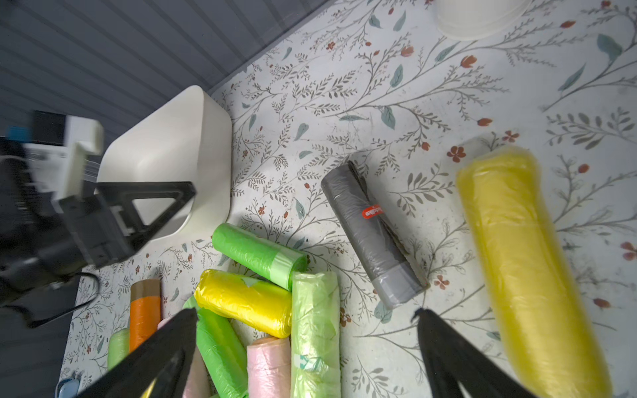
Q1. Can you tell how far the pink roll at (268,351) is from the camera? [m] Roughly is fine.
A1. It's about 0.24 m away.

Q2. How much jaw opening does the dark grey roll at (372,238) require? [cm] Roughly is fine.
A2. Around 4 cm across.

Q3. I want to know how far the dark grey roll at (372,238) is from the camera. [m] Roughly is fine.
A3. Approximately 0.22 m.

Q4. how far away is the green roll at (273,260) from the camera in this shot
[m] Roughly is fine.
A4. 0.27 m or so.

